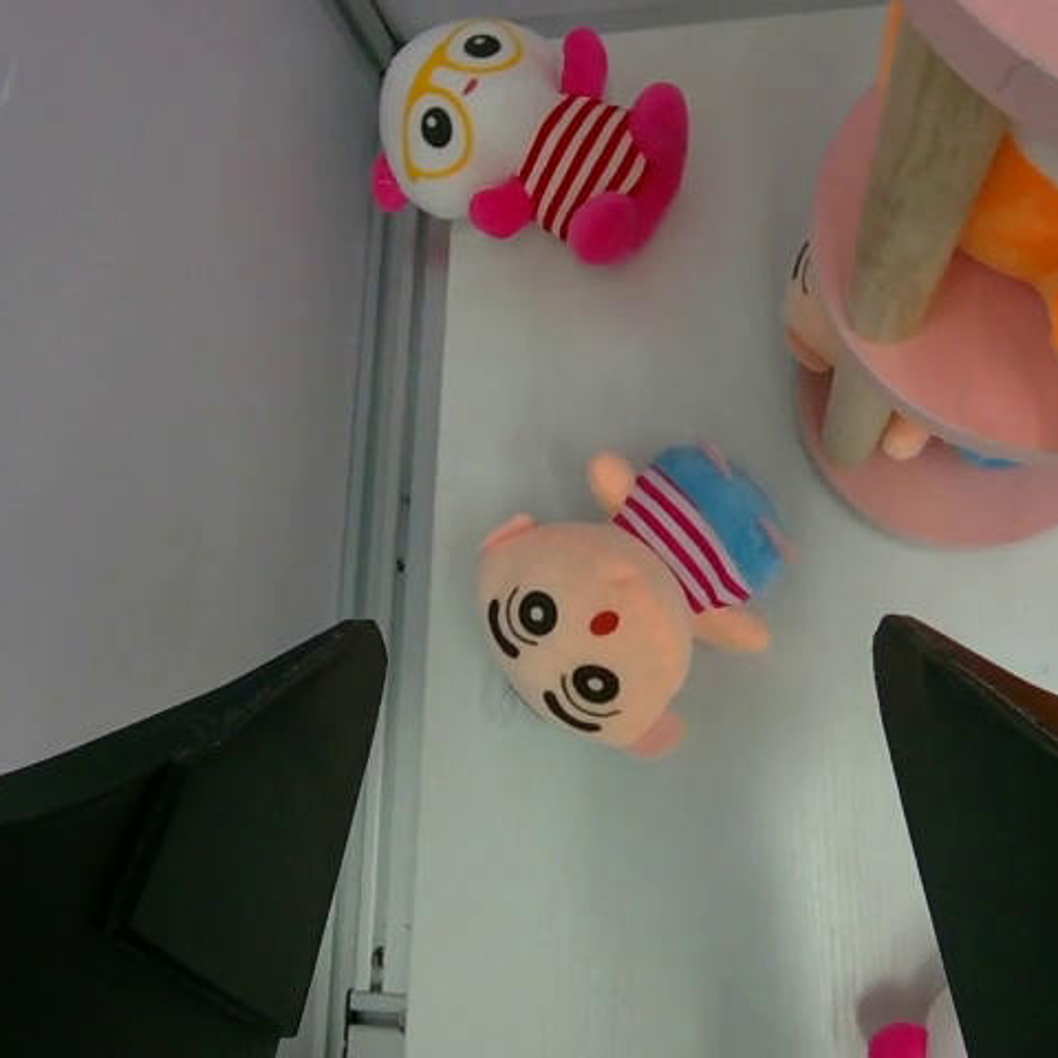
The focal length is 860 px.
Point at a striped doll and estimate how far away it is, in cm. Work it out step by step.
Position in the image: (503, 137)
Edge pixels: (384, 92), (683, 171)
Size in pixels = √((683 - 384)² + (171 - 92)²) = 309 px
True size ≈ 18.5 cm
Distance from the camera = focal length · true size / size in pixels = 860 · 18.5 / 309 = 51.5 cm
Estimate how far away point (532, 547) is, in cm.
43.2
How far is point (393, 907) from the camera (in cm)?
50.5
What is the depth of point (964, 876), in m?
0.109
